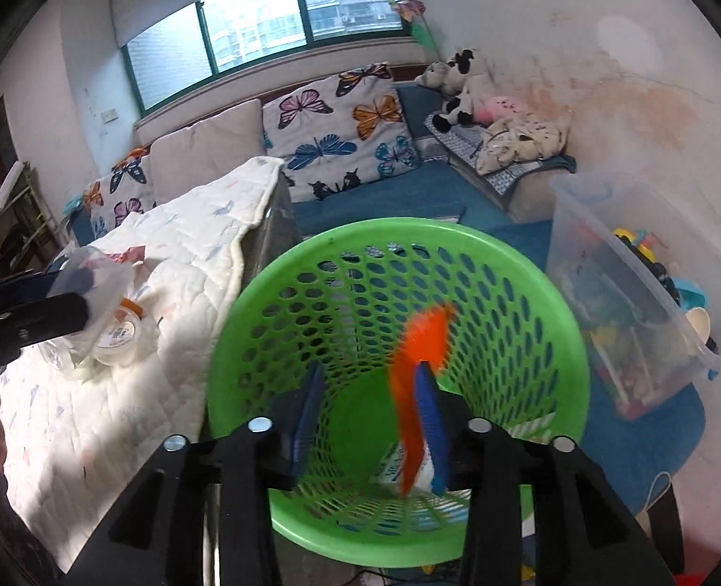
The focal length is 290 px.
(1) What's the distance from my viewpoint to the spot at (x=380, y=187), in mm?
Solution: 1035
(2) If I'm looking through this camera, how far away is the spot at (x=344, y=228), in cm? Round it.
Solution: 27
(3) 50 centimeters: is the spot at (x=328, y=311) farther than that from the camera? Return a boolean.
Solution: False
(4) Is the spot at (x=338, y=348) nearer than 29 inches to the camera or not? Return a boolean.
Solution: True
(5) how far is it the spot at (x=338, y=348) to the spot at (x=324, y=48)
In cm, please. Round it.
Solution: 189
